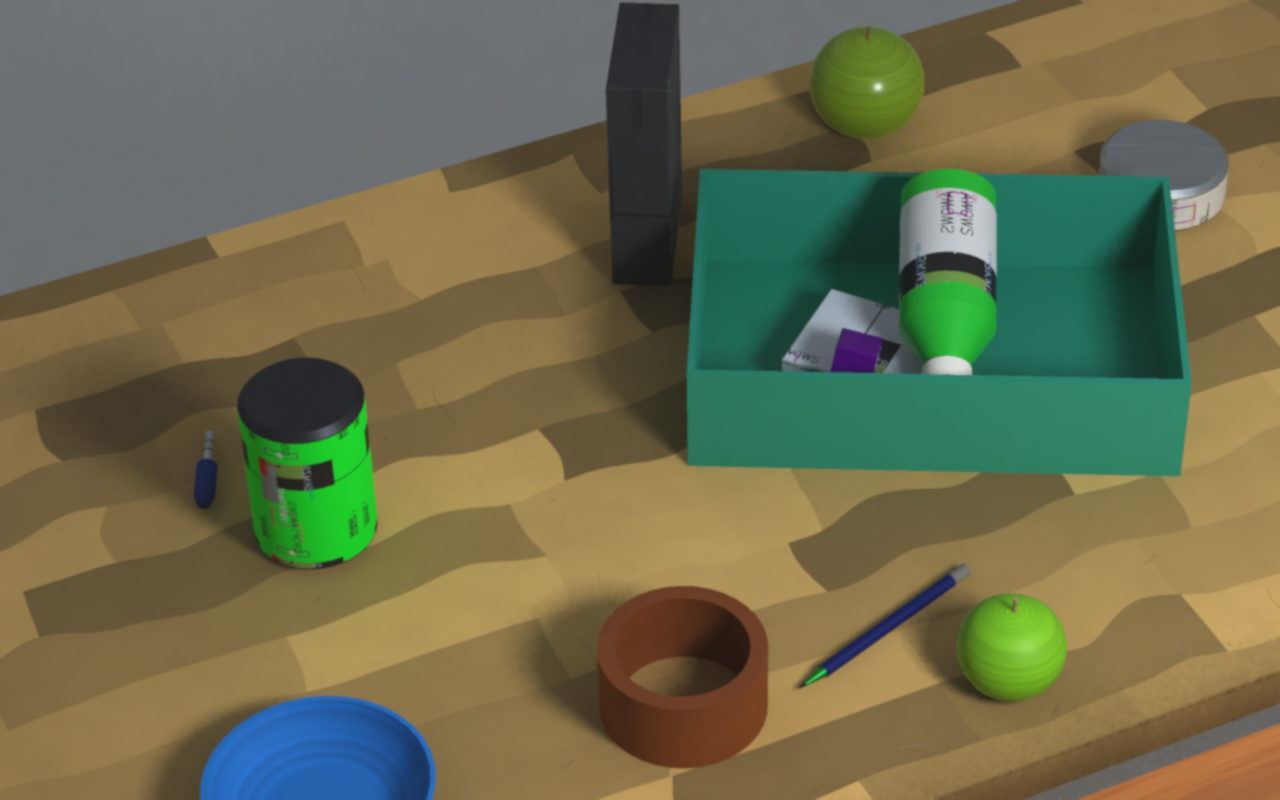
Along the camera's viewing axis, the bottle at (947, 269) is 7 ft out.
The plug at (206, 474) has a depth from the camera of 7 ft.
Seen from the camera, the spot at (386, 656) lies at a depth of 6 ft.
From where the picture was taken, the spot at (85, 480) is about 7 ft away.
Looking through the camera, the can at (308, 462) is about 6 ft away.
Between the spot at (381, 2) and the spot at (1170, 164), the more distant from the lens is the spot at (381, 2).
